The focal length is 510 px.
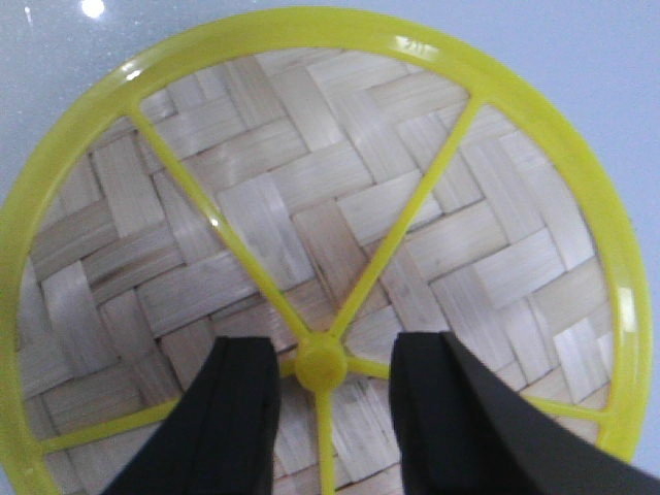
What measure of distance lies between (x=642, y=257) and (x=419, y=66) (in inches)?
4.38

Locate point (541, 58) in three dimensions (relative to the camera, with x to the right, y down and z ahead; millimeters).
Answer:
(81, -67, 193)

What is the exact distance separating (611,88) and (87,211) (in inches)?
7.56

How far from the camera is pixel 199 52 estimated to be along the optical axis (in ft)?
0.551

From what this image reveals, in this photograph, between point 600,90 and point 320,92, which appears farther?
point 600,90

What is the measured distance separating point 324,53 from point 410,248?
0.071m

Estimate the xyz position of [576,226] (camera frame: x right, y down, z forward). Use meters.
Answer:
(0.083, -0.003, 0.169)

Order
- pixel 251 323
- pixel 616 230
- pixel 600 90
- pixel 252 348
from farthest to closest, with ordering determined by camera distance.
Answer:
pixel 600 90, pixel 616 230, pixel 251 323, pixel 252 348

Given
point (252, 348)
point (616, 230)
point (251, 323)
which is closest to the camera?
point (252, 348)

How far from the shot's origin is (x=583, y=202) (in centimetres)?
17.1

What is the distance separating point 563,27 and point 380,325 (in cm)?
13.6

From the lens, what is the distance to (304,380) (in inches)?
5.36

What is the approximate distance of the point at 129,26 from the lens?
0.188m

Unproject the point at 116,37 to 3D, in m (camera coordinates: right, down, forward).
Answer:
(-0.077, -0.073, 0.188)

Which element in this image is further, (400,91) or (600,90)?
(600,90)

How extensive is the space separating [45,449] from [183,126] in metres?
0.111

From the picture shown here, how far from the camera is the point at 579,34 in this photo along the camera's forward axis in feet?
0.635

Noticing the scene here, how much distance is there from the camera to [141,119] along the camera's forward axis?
164 mm

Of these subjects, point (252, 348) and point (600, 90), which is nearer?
point (252, 348)

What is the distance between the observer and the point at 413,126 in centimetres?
16.4

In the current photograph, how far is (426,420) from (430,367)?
1.6cm

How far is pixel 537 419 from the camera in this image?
0.079 m

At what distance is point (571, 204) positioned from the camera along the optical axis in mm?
169
